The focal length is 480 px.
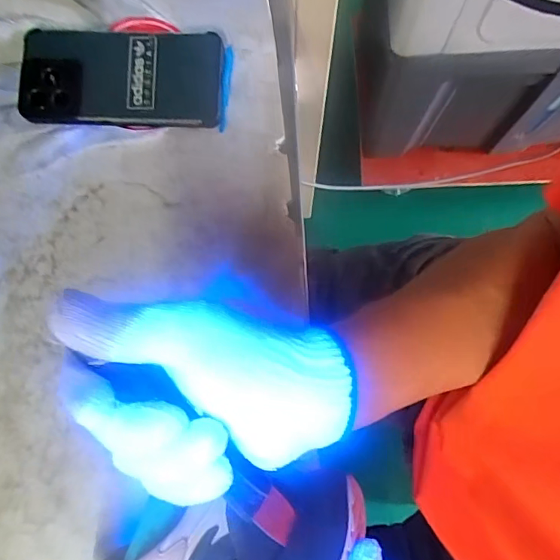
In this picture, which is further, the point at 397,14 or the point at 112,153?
the point at 397,14

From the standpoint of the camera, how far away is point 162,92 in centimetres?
39.2

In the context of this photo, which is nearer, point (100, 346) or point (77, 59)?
point (100, 346)

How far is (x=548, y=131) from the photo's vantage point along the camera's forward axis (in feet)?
3.048

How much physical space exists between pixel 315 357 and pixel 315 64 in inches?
16.97

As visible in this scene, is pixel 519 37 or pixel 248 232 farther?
pixel 519 37

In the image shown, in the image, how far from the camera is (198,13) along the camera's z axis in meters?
0.401

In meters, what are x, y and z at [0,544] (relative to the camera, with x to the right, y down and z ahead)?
(-0.199, 0.188, 0.341)

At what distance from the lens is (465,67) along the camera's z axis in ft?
2.421

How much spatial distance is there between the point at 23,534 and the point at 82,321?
9.17 inches

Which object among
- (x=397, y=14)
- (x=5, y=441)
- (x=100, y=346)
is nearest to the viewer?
(x=100, y=346)

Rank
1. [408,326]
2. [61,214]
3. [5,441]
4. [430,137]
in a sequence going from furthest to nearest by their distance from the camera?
[430,137] > [61,214] > [5,441] > [408,326]

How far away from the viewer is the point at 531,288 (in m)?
0.311

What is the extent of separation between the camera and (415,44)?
689 mm

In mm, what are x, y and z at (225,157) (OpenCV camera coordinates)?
(-46, -103, 404)

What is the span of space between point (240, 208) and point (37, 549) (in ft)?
0.962

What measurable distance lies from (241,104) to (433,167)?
2.524 ft

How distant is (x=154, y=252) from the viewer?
38.6 cm

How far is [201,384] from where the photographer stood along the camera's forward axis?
0.758 feet

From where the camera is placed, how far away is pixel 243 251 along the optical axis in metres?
0.387

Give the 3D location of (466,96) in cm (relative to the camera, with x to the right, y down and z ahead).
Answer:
(33.2, -32.6, 85.2)

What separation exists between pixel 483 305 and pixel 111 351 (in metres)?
0.221

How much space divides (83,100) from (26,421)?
257 mm
